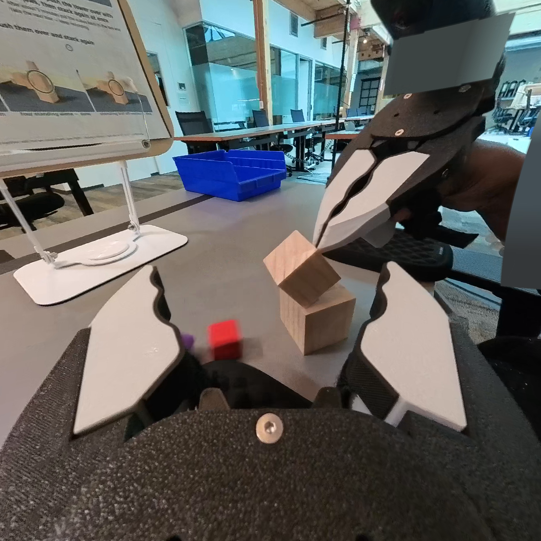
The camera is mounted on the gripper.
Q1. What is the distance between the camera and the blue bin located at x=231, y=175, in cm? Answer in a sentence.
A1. The blue bin located at x=231, y=175 sits 58.0 cm from the camera.

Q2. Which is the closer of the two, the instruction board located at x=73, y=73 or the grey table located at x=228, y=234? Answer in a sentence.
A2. Measured from the camera, the closer of the instruction board located at x=73, y=73 and the grey table located at x=228, y=234 is the instruction board.

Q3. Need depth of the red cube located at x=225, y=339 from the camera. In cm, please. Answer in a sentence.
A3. The red cube located at x=225, y=339 appears at a camera distance of 19.6 cm.

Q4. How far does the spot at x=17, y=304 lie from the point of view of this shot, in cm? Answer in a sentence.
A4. The distance between the lens and the spot at x=17, y=304 is 29.0 cm.

